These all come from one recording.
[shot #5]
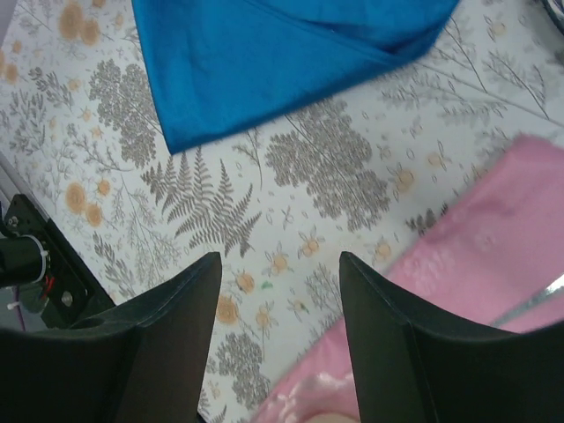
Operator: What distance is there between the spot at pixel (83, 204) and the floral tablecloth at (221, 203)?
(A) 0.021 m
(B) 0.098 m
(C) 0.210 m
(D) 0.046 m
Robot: (C) 0.210 m
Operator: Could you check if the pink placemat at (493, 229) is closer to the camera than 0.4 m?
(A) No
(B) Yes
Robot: (B) Yes
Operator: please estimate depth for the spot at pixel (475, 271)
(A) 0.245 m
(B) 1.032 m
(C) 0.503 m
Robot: (A) 0.245 m
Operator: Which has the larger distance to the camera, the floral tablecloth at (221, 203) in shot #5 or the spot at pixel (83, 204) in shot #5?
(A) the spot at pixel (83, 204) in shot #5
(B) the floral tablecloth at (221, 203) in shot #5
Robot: (A) the spot at pixel (83, 204) in shot #5
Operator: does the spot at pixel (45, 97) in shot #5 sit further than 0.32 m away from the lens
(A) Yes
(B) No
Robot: (A) Yes
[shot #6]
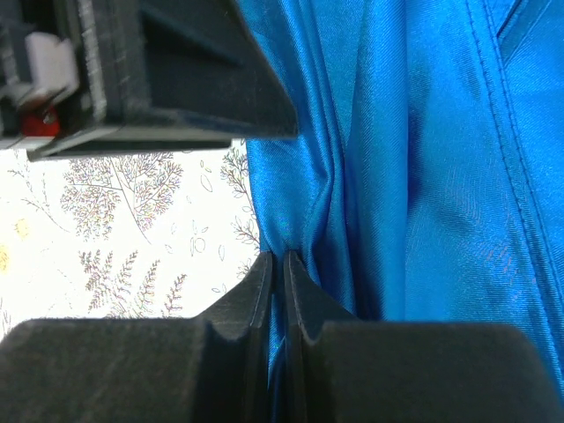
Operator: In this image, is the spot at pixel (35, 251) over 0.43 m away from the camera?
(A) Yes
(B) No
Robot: (B) No
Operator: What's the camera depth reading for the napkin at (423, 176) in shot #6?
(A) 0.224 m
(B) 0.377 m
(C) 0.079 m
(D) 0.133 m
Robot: (D) 0.133 m
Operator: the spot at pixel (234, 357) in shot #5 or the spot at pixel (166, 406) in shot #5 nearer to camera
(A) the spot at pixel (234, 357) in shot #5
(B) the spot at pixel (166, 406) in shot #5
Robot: (B) the spot at pixel (166, 406) in shot #5
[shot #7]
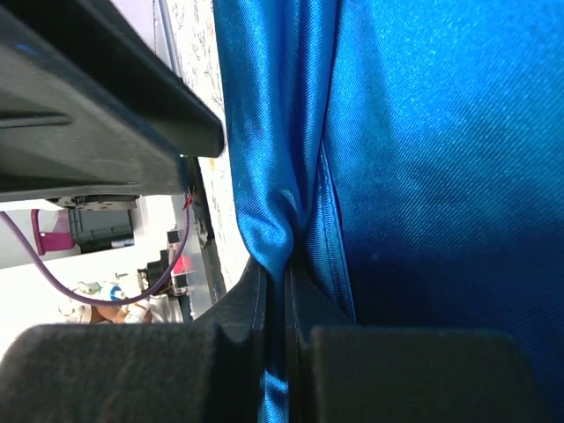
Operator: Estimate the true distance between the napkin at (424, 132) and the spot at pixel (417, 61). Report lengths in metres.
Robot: 0.016 m.
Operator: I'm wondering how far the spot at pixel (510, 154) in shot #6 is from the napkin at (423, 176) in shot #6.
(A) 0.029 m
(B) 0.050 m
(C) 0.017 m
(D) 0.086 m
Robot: (A) 0.029 m
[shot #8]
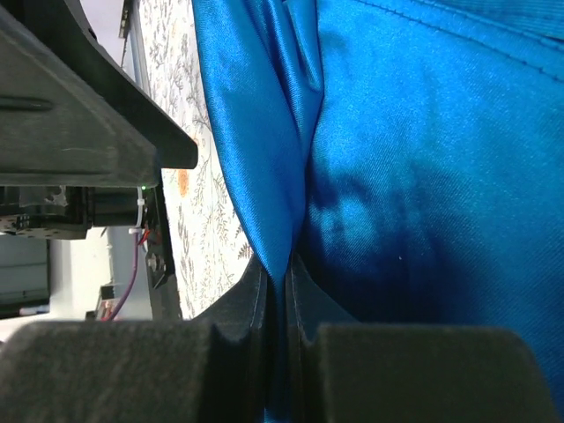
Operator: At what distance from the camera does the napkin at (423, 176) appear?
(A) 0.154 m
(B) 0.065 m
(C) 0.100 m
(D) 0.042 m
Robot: (C) 0.100 m
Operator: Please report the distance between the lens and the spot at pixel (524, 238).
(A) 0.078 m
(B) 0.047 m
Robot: (A) 0.078 m
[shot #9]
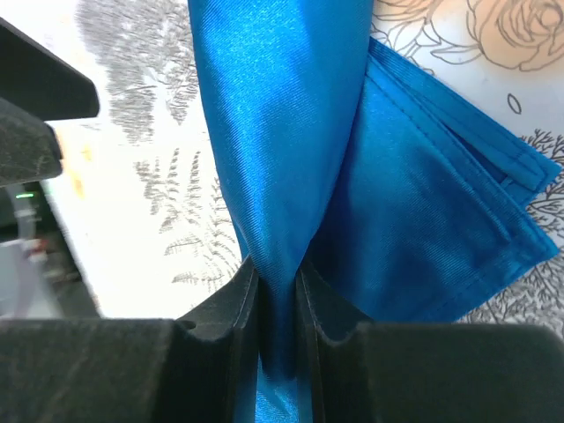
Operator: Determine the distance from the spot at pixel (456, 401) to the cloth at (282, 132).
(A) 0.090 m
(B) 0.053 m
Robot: (A) 0.090 m
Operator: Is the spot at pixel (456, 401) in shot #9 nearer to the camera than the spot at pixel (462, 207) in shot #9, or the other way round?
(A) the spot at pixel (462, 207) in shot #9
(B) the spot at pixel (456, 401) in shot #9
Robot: (B) the spot at pixel (456, 401) in shot #9
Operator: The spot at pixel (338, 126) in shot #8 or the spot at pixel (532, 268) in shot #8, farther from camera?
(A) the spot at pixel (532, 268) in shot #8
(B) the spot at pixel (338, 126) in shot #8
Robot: (B) the spot at pixel (338, 126) in shot #8
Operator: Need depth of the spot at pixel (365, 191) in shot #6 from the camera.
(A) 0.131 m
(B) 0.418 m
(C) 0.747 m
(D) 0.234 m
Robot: (A) 0.131 m
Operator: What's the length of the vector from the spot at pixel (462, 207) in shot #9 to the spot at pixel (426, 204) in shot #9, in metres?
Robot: 0.011 m.
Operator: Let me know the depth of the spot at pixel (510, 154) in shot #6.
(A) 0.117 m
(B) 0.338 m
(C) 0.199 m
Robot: (A) 0.117 m
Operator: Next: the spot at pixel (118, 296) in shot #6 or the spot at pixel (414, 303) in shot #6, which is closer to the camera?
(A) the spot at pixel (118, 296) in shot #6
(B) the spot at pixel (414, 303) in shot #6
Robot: (B) the spot at pixel (414, 303) in shot #6
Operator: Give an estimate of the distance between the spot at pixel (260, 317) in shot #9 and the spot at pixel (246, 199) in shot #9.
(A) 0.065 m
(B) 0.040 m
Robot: (B) 0.040 m
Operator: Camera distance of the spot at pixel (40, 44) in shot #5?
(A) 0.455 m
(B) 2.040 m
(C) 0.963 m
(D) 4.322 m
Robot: (A) 0.455 m
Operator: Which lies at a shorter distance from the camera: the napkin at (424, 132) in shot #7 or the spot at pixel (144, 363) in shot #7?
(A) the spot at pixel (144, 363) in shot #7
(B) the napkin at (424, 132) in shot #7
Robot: (A) the spot at pixel (144, 363) in shot #7
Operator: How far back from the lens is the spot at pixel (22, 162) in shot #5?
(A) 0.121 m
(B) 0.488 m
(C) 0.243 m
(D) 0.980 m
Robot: (B) 0.488 m
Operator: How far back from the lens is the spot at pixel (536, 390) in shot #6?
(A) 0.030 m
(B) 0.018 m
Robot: (A) 0.030 m
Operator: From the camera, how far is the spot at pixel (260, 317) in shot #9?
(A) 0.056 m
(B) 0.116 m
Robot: (B) 0.116 m
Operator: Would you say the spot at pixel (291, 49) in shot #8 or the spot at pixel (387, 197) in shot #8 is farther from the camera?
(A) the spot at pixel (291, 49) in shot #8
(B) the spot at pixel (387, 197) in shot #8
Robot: (A) the spot at pixel (291, 49) in shot #8
